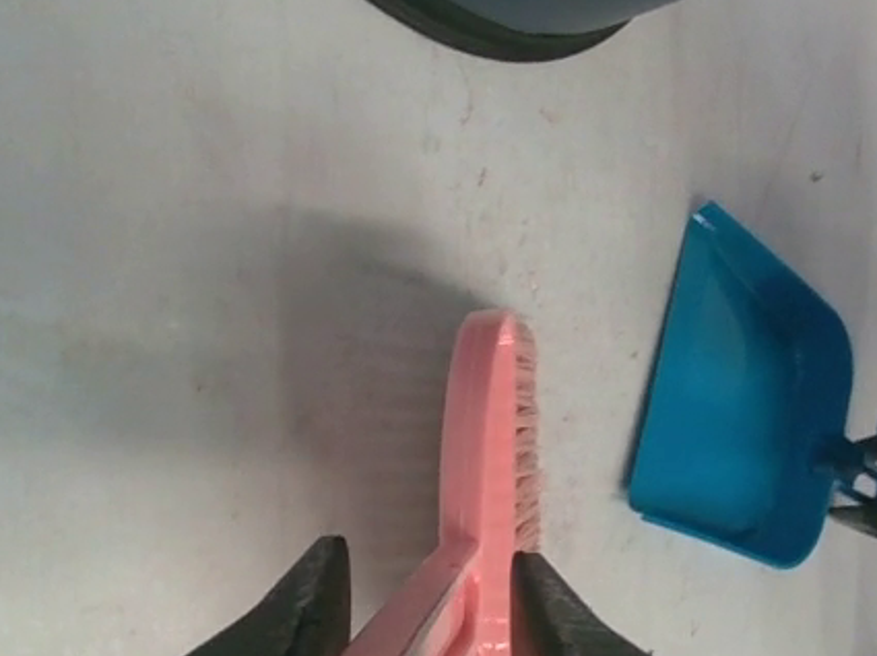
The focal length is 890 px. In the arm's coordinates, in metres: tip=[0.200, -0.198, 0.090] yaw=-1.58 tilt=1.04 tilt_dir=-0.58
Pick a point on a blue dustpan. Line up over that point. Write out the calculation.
Blue dustpan: at (750, 386)
Spot straight below the gripper: (195, 520)
Gap right in the picture ≈ 0.256 m
Gap up in the picture ≈ 0.033 m
Picture right, in the arm's axes = (cos(yaw), sin(yaw)) = (cos(-1.58), sin(-1.58)) = (-0.009, -1.000)
Picture up, in the arm's axes = (-sin(yaw), cos(yaw)) = (1.000, -0.009)
Move = gap right × picture right + gap up × picture up = 0.256 × (-0.009, -1.000) + 0.033 × (1.000, -0.009) = (0.031, -0.256) m
Target = tip + move = (0.200, -0.198) + (0.031, -0.256) = (0.231, -0.454) m
Length of the move = √(0.031² + (-0.256)²) = 0.258 m
Already lined up (within 0.02 m)? 0.258 ≥ 0.02, so no
